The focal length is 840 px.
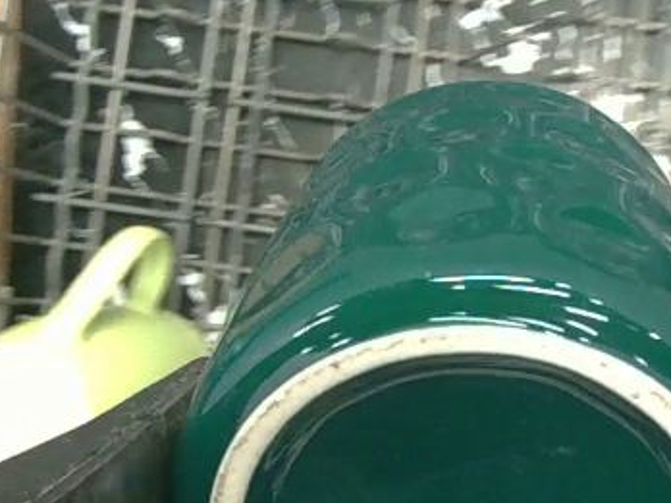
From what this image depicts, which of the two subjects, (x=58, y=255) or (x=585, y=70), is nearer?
(x=585, y=70)

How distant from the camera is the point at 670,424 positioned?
0.305 ft

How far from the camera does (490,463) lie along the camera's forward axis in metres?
0.098

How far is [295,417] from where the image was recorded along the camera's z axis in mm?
100

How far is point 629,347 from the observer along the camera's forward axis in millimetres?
91

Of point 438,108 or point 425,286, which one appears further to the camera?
point 438,108

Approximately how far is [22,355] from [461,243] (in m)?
0.247

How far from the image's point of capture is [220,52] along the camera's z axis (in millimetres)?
422

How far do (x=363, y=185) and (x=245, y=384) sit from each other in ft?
0.130

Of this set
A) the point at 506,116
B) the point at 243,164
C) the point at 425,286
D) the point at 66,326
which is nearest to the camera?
the point at 425,286

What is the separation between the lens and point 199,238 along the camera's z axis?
0.417 meters

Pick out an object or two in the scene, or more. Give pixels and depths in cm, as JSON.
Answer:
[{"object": "pale mug", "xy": [51, 372], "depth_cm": 30.9}, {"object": "green mug", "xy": [504, 218], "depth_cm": 10.6}]

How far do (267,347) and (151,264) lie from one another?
0.962ft

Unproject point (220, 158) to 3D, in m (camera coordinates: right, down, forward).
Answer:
(-0.052, -0.044, 0.418)

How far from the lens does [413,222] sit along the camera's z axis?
0.357ft

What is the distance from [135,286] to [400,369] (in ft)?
1.006

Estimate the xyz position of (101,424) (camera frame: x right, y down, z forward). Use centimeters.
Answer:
(-3.0, 2.3, 11.4)

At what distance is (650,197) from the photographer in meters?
0.130
